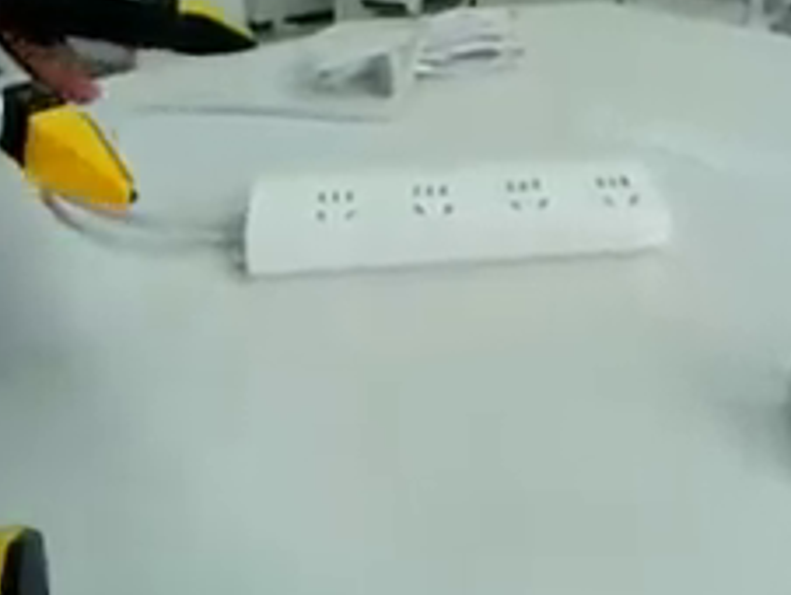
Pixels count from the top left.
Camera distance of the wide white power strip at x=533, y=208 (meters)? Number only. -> 0.348
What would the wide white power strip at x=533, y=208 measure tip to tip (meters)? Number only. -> 0.202
